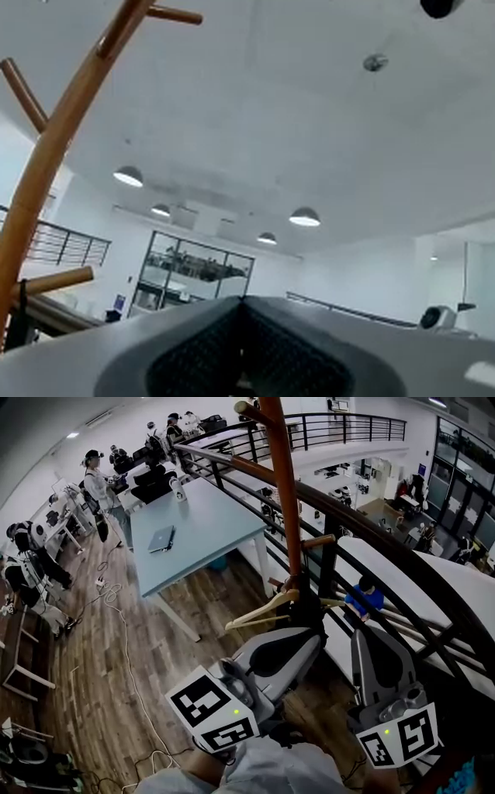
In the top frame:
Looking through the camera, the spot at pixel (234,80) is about 311.7 centimeters away.
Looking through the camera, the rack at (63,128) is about 23.1 centimeters away.
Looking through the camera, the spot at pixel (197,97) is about 358.6 centimeters away.
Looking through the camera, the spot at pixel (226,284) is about 727.5 centimeters away.
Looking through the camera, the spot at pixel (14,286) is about 20.3 centimeters away.
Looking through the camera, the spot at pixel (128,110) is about 413.2 centimeters away.
